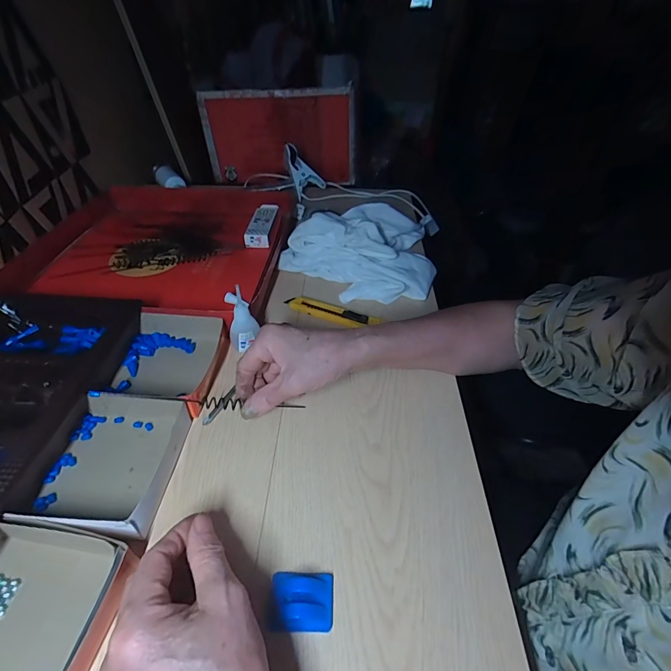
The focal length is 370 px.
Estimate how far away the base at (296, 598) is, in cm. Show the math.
Edges: (268, 602), (333, 602)
True size: about 4.7 cm
Size in pixels = 333 - 268 = 65 px
Depth = focal length * true size / size in pixels = 370 * 4.7 / 65 = 26.8 cm
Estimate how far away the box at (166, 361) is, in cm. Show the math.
Edges: (110, 387), (227, 326)
True size: about 14.9 cm
Size in pixels = sqrt((227 - 110)^2 + (387 - 326)^2) = 132 px
Depth = focal length * true size / size in pixels = 370 * 14.9 / 132 = 41.8 cm
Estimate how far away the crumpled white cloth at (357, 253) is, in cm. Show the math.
Edges: (279, 269), (419, 254)
True size: about 21.7 cm
Size in pixels = sqrt((419 - 279)^2 + (269 - 254)^2) = 141 px
Depth = focal length * true size / size in pixels = 370 * 21.7 / 141 = 56.9 cm
